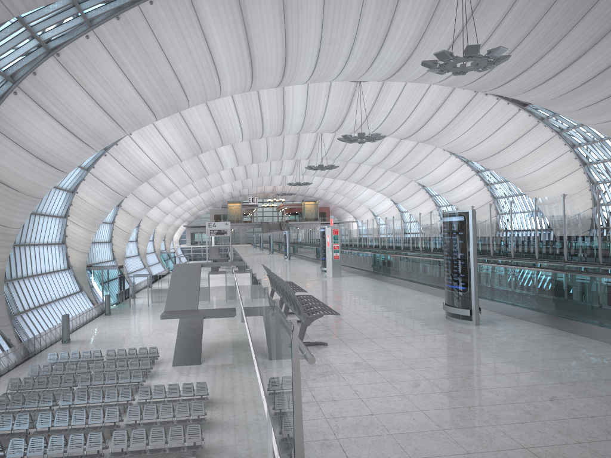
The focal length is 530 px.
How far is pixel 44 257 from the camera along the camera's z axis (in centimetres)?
4025

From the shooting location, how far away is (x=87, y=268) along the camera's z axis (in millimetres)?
51392

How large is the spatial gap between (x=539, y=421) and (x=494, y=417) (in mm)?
335

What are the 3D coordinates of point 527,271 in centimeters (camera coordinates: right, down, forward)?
(377, 73, 900)

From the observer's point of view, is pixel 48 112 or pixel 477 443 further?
pixel 48 112

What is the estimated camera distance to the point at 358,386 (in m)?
5.30

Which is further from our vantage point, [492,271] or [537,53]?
[537,53]

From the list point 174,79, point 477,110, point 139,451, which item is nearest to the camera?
point 139,451

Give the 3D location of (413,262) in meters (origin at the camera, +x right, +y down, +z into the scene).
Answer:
(2.95, 0.92, 14.48)

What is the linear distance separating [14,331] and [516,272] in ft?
99.1

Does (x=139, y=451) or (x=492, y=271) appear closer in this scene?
(x=492, y=271)

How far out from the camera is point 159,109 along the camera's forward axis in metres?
30.9

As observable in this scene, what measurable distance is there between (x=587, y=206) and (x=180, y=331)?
25073 millimetres

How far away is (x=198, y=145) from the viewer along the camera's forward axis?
47.9 meters

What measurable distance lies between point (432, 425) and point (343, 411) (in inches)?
31.0

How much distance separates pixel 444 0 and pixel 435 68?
5.15m

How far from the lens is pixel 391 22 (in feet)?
93.1

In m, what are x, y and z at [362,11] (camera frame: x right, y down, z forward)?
(2.96, -11.29, 27.47)

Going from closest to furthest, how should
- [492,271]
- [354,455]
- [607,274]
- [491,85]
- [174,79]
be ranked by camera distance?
[354,455] → [607,274] → [492,271] → [174,79] → [491,85]

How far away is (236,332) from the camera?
120 ft

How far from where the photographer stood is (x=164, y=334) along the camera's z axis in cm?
3654

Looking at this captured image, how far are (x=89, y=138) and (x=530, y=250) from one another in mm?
25317

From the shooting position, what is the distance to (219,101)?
43392mm
